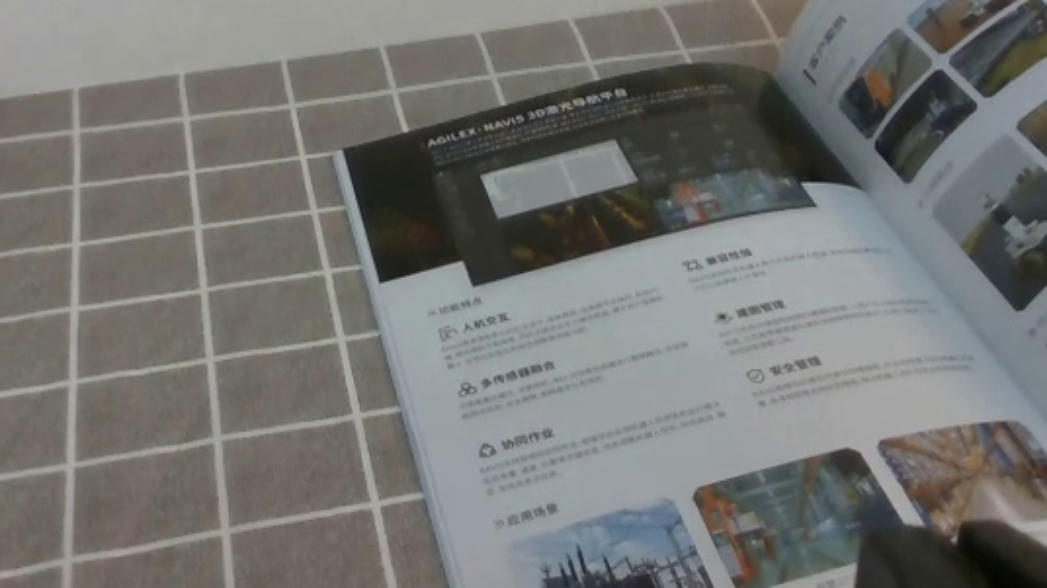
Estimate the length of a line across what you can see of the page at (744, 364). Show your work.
Physical size ≈ 20.7 cm
Edge pixels: (417, 453), (953, 309)
Size in pixels = √((953 - 417)² + (453 - 309)²) = 555 px
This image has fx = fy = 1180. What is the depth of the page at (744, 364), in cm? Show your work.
Distance from the camera = focal length · physical size / size in pixels = 1180 · 20.7 / 555 = 44.0 cm
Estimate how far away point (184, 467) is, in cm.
39.8
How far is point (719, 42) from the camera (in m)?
0.59
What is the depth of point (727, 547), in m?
0.37
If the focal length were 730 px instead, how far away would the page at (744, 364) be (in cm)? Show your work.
Distance from the camera = focal length · physical size / size in pixels = 730 · 20.7 / 555 = 27.2 cm
